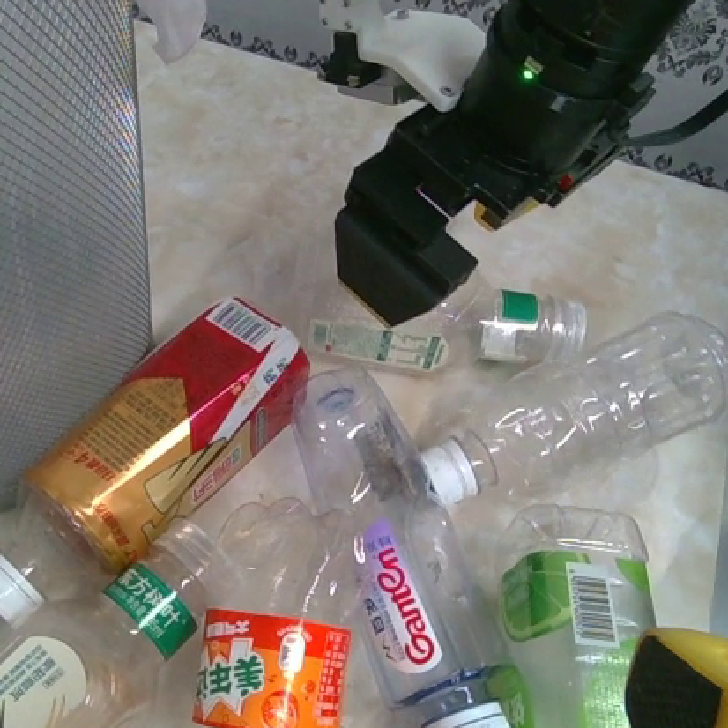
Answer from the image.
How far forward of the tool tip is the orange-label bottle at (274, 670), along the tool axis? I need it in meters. 0.111
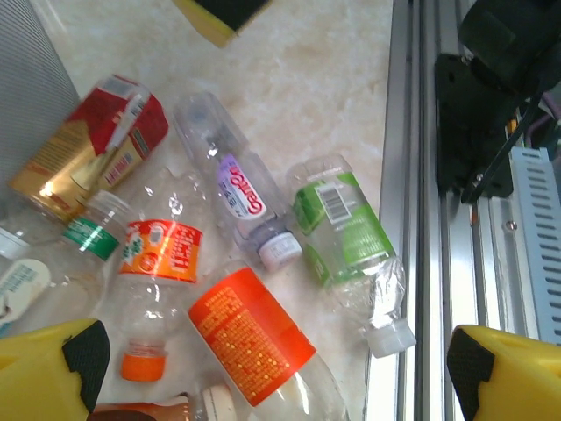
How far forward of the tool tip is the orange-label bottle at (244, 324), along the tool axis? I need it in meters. 0.097
